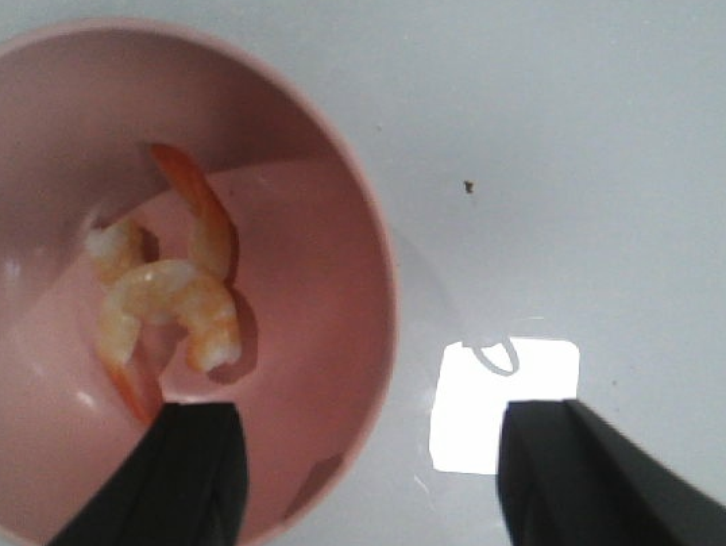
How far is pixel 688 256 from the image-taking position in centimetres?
21.9

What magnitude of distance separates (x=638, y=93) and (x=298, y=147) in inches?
4.42

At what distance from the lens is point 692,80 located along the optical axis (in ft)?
0.697

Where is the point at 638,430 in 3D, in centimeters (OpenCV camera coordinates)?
(9.3, 5.3, 22.6)

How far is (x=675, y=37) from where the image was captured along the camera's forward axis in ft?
0.693

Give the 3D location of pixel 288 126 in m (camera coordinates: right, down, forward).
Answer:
(-0.020, -0.039, 0.175)

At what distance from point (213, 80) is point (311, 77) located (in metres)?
0.051

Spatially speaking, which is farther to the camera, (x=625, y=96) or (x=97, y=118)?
(x=625, y=96)

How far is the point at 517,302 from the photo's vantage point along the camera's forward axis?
8.76 inches

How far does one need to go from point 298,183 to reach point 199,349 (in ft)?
0.205

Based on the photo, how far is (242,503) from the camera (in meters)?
0.111

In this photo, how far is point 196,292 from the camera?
206 mm

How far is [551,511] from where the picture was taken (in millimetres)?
83

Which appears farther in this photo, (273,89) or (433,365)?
(433,365)

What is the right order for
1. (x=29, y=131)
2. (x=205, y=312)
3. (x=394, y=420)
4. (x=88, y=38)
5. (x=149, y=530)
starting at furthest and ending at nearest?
1. (x=394, y=420)
2. (x=205, y=312)
3. (x=29, y=131)
4. (x=88, y=38)
5. (x=149, y=530)

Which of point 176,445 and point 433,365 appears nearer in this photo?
point 176,445

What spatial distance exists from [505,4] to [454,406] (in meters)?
0.132

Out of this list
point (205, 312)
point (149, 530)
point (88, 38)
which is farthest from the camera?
point (205, 312)

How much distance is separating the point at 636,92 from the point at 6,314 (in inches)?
8.17

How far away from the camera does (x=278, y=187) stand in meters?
0.202

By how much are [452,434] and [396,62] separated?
0.125 metres

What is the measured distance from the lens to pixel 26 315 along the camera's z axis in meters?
0.208

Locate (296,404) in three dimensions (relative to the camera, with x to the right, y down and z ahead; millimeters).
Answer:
(-21, 40, 204)
